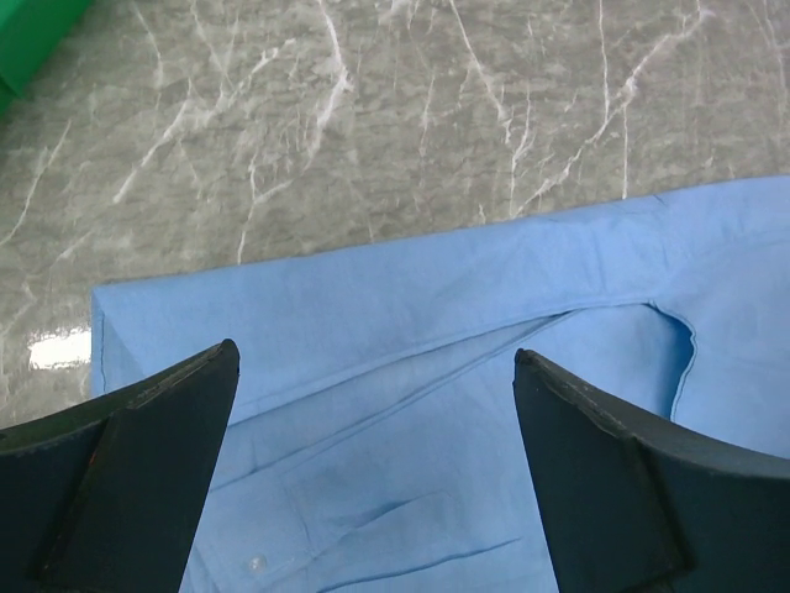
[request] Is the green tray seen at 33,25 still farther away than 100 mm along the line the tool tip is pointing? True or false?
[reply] true
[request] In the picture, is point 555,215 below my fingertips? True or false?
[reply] False.
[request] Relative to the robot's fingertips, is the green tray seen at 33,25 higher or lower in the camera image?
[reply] The green tray seen at 33,25 is higher in the camera image.
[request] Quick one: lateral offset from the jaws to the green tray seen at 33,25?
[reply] 192 mm to the left, approximately.
